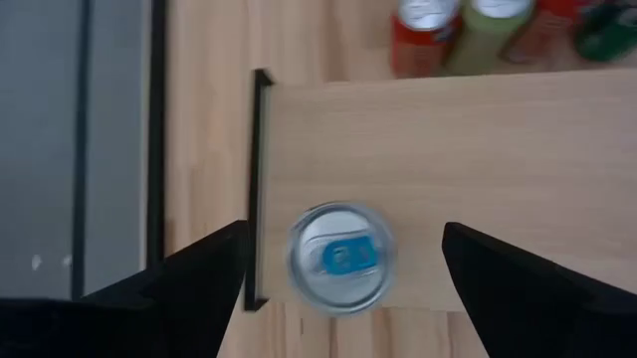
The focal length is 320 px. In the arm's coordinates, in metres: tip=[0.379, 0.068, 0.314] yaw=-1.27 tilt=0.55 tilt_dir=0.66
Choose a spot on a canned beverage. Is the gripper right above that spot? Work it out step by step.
Canned beverage: at (607, 35)
Spot straight below the gripper: (375, 235)
Gap right in the image ≈ 0.248 m
Gap up in the image ≈ 0.210 m
Image right, in the arm's axes = (cos(yaw), sin(yaw)) = (cos(-1.27), sin(-1.27)) = (0.296, -0.955)
Image up, in the arm's axes = (-sin(yaw), cos(yaw)) = (0.955, 0.296)
Move = gap right · image right + gap up · image up = 0.248 · (0.296, -0.955) + 0.210 · (0.955, 0.296) = (0.274, -0.175) m
Target = tip + move = (0.379, 0.068) + (0.274, -0.175) = (0.653, -0.107) m
Length of the move = √(0.274² + (-0.175)²) = 0.325 m
Lined up (within 0.02 m)? 0.325 ≥ 0.02, so no
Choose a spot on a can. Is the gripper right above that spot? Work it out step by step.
Can: at (425, 19)
Spot straight below the gripper: (375, 235)
Gap right in the image ≈ 0.052 m
Gap up in the image ≈ 0.198 m
Image right, in the arm's axes = (cos(yaw), sin(yaw)) = (cos(-1.27), sin(-1.27)) = (0.296, -0.955)
Image up, in the arm's axes = (-sin(yaw), cos(yaw)) = (0.955, 0.296)
Move = gap right · image right + gap up · image up = 0.052 · (0.296, -0.955) + 0.198 · (0.955, 0.296) = (0.204, 0.009) m
Target = tip + move = (0.379, 0.068) + (0.204, 0.009) = (0.583, 0.077) m
Length of the move = √(0.204² + 0.009²) = 0.204 m
Lined up (within 0.02 m)? 0.204 ≥ 0.02, so no
